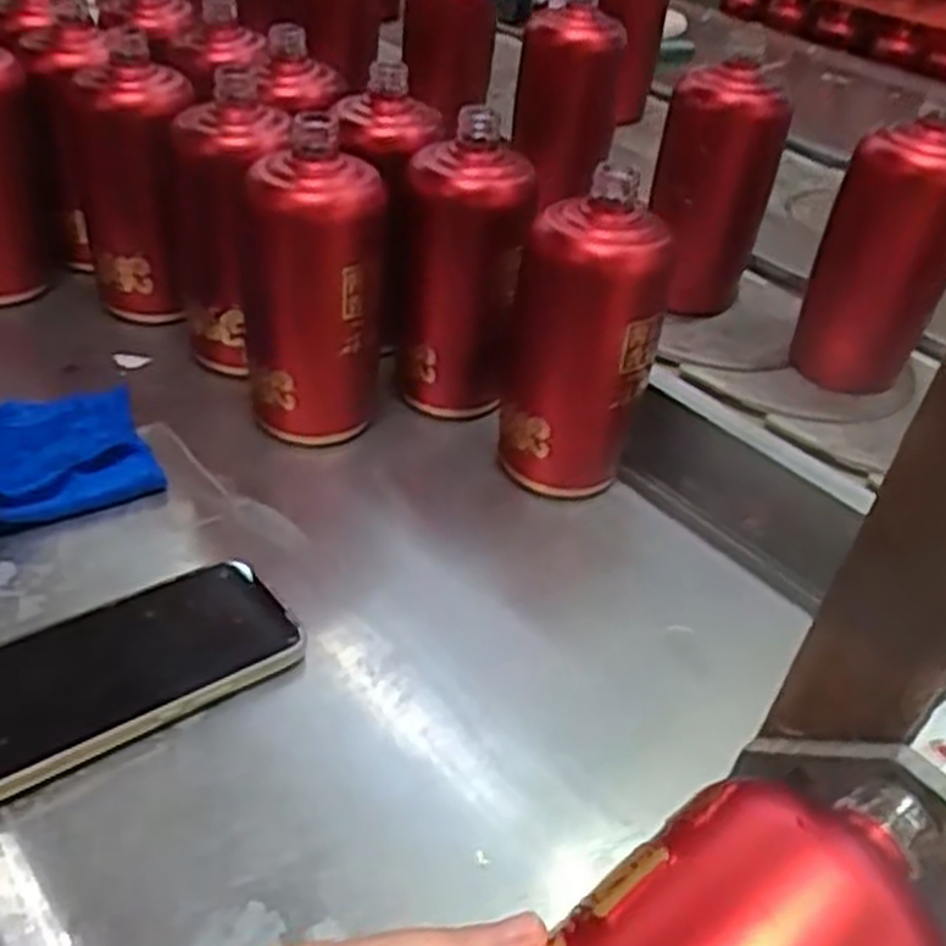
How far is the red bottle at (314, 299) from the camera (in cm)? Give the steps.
Opposite edges: (318, 111), (308, 447)
Actual span ≈ 19.7 cm
Span in pixels = √((318 - 308)² + (447 - 111)²) = 336 px
Focal length ≈ 940 px
Depth = focal length · actual span / span in pixels = 940 · 19.7 / 336 = 55.1 cm
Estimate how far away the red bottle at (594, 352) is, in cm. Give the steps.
Opposite edges: (612, 163), (555, 497)
Actual span ≈ 19.4 cm
Span in pixels = √((612 - 555)² + (497 - 163)²) = 339 px
Depth = focal length · actual span / span in pixels = 940 · 19.4 / 339 = 53.8 cm
